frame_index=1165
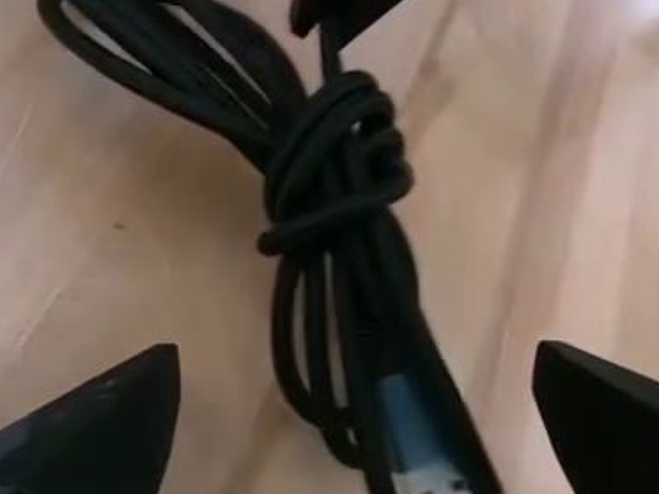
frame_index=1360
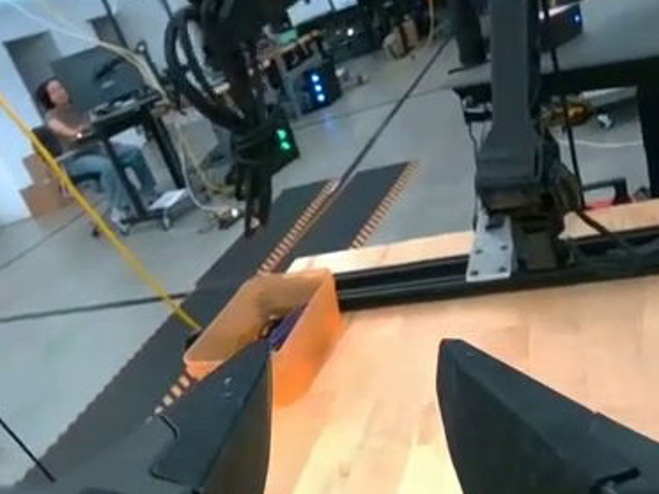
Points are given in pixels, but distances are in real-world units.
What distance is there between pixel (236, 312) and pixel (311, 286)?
Around 3.9 inches

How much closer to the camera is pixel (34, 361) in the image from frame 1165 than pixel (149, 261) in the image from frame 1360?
150.8 inches

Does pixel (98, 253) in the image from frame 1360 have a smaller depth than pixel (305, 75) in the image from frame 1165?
No

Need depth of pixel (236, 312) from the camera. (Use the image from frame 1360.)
Around 28.0 inches

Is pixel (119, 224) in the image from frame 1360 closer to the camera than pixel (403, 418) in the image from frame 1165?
No

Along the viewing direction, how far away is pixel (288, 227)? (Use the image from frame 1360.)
Around 143.7 inches

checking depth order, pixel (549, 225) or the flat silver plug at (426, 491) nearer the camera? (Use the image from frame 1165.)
The flat silver plug at (426, 491)

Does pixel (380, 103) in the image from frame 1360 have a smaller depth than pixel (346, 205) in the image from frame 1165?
No

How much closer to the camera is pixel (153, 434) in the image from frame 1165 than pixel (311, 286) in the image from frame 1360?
24.7 inches

